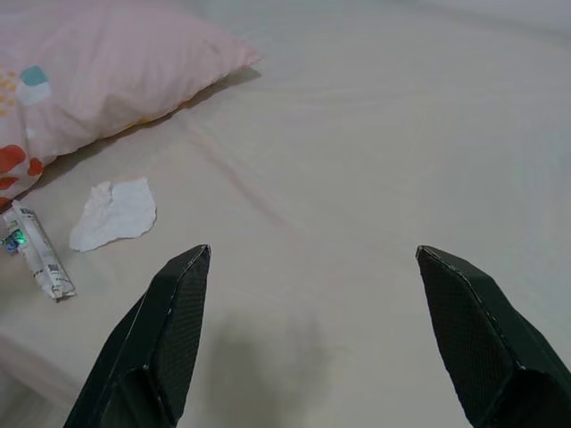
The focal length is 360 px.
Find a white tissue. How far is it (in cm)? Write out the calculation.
Position in the image: (119, 209)
Edges: (79, 221), (153, 199)
Size in the image = sqrt((153 - 79)^2 + (221 - 199)^2) = 77 px
Physical size ≈ 8.8 cm
Depth = focal length * physical size / size in the image = 360 * 8.8 / 77 = 41.1 cm
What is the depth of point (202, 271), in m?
0.107
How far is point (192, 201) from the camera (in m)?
0.454
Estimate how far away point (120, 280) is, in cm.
39.5
